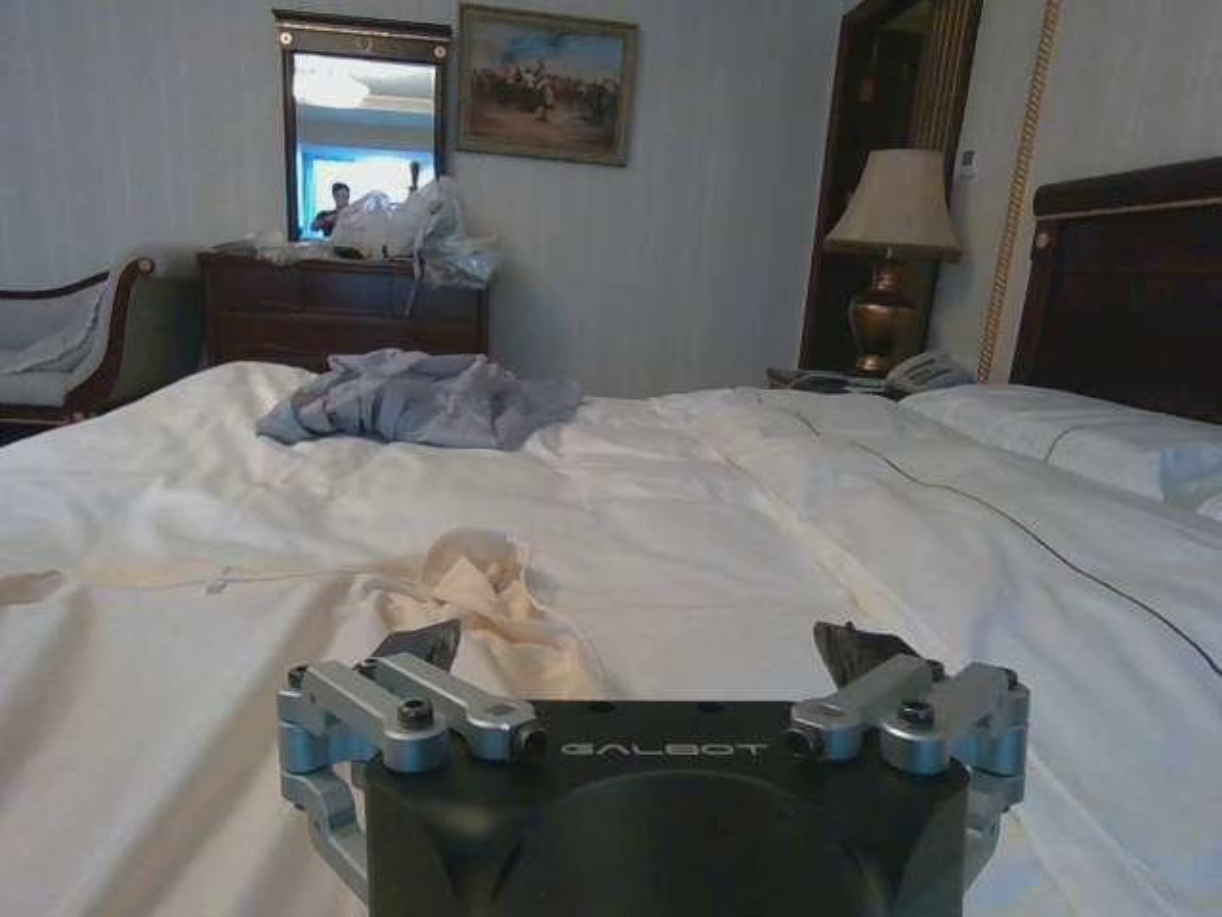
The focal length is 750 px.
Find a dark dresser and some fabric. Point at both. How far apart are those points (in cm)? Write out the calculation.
Dark dresser: pixel (298, 314), depth ≈ 308.9 cm
Fabric: pixel (461, 402), depth ≈ 126.7 cm
Offset across the image ≈ 114.1 cm
Depth offset = 308.9 - 126.7 = 182.2 cm
Distance = √(offset across the image² + depth offset²) = √(114.1² + 182.2²) = 215.0 cm
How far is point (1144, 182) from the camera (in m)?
1.642
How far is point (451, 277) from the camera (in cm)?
308.4
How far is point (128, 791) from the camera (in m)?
0.375
